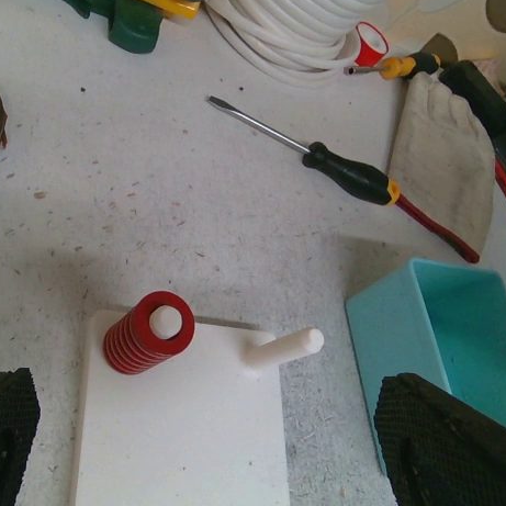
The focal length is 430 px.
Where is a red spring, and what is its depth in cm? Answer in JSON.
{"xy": [149, 333], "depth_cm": 18.4}
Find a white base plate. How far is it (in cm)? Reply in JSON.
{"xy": [180, 452], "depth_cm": 22.0}
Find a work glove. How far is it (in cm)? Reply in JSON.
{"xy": [443, 155], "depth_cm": 47.9}
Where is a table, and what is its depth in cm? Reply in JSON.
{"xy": [124, 177], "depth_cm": 29.3}
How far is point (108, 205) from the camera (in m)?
0.278
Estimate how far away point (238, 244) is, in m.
0.316
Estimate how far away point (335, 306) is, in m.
0.336
